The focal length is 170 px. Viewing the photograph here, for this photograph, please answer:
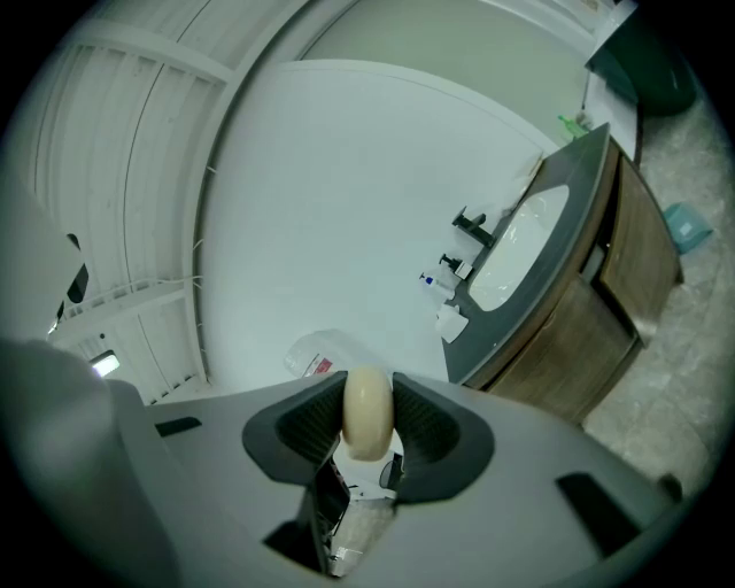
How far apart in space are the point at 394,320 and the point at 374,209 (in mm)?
567

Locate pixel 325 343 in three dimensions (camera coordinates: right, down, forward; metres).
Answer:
(-0.267, 0.321, 1.027)

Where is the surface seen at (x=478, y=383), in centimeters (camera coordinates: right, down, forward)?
(26.3, 22.0, 35.0)

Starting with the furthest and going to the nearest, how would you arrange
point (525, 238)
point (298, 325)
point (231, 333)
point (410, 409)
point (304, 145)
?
point (231, 333) → point (298, 325) → point (304, 145) → point (525, 238) → point (410, 409)

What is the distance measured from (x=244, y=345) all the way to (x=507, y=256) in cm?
206.7

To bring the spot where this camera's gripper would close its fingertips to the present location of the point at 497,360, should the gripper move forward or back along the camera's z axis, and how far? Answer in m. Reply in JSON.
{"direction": "forward", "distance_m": 0.214}

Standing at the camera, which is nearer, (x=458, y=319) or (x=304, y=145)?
(x=458, y=319)

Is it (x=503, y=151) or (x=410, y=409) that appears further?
(x=503, y=151)

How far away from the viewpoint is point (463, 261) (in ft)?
2.168

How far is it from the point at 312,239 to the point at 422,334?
30.72 inches

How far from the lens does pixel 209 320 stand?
1.612 meters

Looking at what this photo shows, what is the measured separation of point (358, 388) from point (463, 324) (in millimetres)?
494

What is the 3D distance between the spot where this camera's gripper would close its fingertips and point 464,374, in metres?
0.377

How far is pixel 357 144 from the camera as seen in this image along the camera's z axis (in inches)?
27.21

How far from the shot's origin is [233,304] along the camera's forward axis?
1324 mm

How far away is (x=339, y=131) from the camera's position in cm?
69.0

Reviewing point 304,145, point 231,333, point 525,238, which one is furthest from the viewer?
point 231,333

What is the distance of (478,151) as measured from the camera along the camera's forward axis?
555 mm

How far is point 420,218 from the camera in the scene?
72.3 centimetres

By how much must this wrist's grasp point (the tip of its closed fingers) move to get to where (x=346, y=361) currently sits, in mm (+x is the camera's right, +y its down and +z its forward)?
(-132, 370, 905)

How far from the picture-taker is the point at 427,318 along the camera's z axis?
846 millimetres

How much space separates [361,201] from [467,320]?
686 mm

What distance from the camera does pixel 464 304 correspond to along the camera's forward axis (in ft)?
1.891

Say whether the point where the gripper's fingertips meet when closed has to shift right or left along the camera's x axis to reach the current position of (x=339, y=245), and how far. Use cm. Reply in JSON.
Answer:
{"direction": "left", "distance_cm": 14.6}

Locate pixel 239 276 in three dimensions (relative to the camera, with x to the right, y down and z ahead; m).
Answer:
(-1.027, -0.124, 1.190)

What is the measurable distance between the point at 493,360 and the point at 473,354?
2.14 inches

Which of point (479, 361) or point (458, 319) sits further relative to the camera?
point (458, 319)
